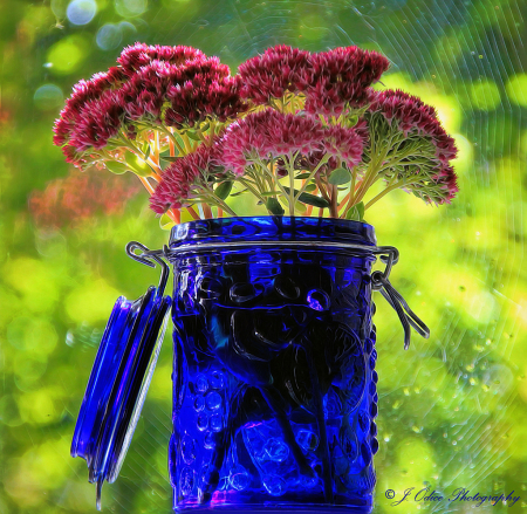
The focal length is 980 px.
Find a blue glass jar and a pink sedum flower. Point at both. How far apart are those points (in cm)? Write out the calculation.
Blue glass jar: pixel (273, 364), depth ≈ 47.3 cm
Pink sedum flower: pixel (286, 141), depth ≈ 45.0 cm
Difference in the image plane ≈ 10.5 cm
Depth difference = 47.3 − 45.0 = 2.3 cm
Straight-line distance = √(difference in the image plane² + depth difference²) = √(10.5² + 2.3²) = 10.7 cm
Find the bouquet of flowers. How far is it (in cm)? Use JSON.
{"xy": [258, 131], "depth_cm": 45.6}
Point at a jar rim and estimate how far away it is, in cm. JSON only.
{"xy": [272, 230], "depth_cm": 47.6}
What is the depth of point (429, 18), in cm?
70.4
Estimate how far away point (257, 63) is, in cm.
47.8
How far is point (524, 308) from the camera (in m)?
0.694
